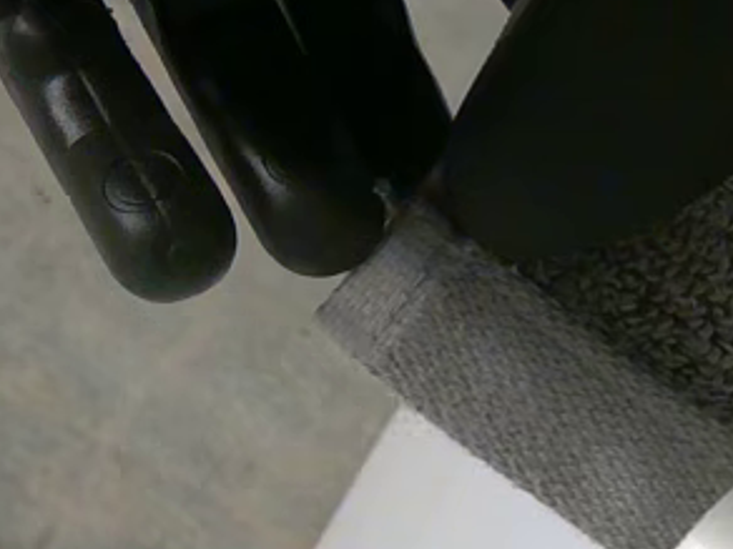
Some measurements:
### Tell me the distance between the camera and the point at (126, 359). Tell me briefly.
Looks like 54.1 cm.

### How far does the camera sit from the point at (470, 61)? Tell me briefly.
Around 52.3 cm.

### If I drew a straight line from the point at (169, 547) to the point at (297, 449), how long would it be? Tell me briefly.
I'd say 9.2 cm.

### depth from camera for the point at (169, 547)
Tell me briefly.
It's roughly 56.6 cm from the lens.

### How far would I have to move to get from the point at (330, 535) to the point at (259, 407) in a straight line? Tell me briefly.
Approximately 8.1 cm.

